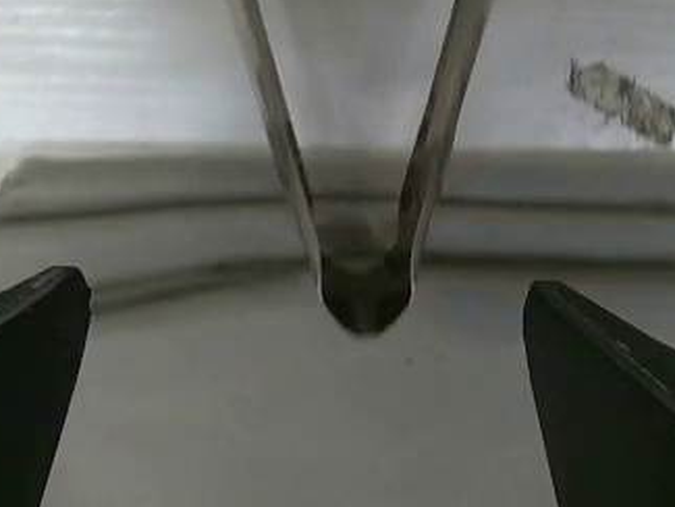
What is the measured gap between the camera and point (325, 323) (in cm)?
20.8

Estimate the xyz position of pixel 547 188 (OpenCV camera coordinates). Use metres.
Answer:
(0.050, -0.016, 0.193)

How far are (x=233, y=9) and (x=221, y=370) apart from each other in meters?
0.095

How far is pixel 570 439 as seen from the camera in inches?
4.82

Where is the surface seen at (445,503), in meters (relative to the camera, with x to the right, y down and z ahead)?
(0.032, 0.073, 0.245)

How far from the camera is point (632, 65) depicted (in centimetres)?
17.9

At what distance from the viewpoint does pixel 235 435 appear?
23.0 centimetres

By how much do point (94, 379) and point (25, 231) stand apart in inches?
1.86

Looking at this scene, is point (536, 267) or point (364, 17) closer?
point (364, 17)

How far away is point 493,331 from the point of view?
0.208 m

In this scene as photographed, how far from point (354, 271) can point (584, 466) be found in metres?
0.089

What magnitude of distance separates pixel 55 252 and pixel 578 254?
0.411ft

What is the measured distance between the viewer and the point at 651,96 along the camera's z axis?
0.183 meters

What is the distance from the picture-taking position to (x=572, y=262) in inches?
7.66

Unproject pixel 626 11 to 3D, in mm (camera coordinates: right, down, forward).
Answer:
(62, -52, 172)

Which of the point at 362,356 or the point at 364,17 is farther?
the point at 362,356

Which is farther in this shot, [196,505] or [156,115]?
[196,505]

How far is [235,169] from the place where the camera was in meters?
0.193

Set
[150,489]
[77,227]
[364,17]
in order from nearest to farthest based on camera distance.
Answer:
[364,17], [77,227], [150,489]

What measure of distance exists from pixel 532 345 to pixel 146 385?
0.115 metres

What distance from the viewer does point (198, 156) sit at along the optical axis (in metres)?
0.192

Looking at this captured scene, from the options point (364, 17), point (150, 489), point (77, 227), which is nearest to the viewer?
point (364, 17)

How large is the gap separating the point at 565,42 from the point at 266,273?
0.288ft
